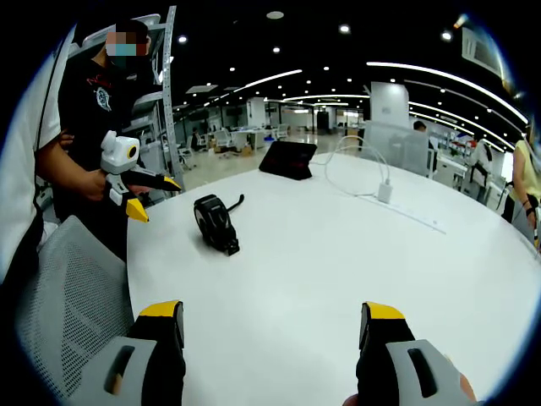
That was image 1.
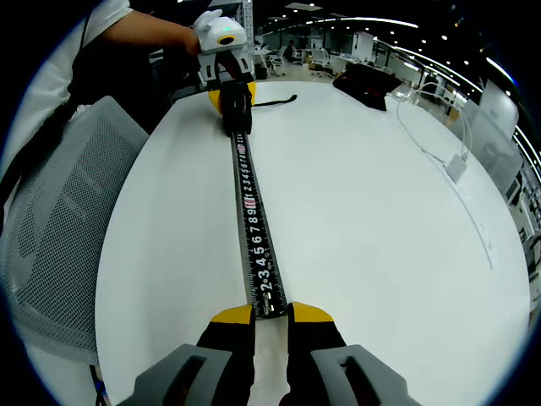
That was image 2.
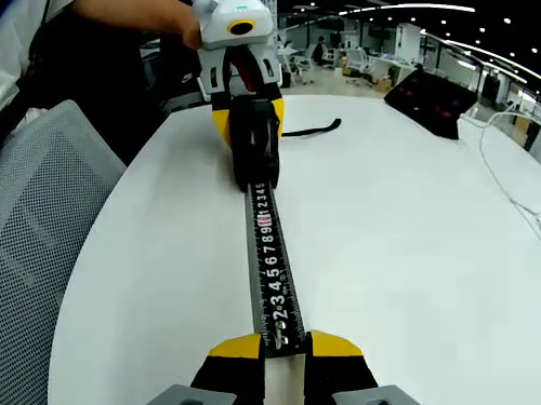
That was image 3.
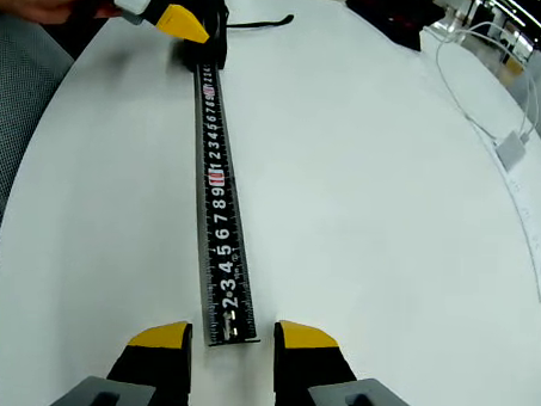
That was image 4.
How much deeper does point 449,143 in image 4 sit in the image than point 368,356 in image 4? 0.115 metres.
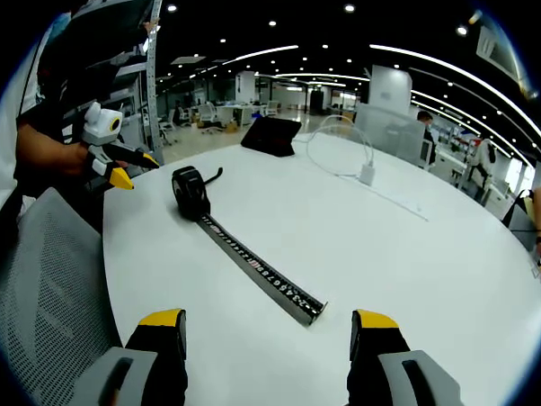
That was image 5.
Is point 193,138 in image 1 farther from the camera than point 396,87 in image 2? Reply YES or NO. YES.
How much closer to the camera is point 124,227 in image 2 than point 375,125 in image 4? 0.066 metres.
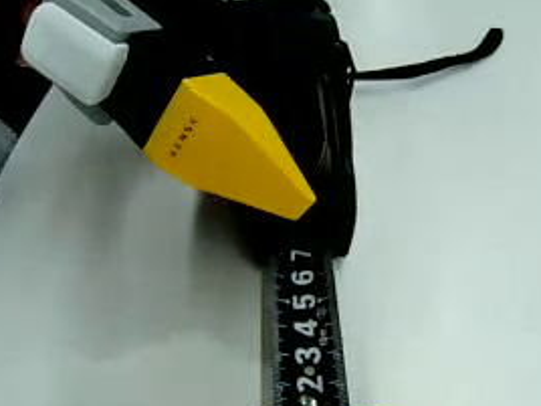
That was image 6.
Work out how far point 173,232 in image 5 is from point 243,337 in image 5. 0.209 metres.
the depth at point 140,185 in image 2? 0.208 metres.
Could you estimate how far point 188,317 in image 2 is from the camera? 0.120 metres.
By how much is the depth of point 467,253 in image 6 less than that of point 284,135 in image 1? 4.627 metres.
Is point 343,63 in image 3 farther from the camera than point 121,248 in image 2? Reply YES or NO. YES.
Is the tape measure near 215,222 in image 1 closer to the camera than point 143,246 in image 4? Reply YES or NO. NO.
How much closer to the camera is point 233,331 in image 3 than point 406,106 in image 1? 3.352 metres.
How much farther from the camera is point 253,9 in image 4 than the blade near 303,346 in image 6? 0.234 metres.
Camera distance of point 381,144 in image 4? 0.221 metres.
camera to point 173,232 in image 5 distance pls 0.288 metres.
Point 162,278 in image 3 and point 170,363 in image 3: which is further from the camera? Point 162,278 in image 3.
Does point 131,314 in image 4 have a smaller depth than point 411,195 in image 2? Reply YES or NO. YES.
